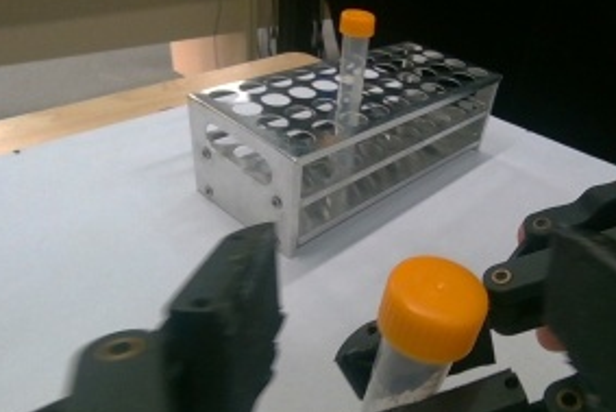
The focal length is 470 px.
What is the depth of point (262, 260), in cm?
10.9
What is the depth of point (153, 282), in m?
0.28
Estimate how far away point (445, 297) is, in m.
0.08
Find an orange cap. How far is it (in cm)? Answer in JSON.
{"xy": [434, 299], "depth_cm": 7.9}
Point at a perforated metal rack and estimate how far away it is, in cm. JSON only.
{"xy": [292, 171], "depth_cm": 26.2}
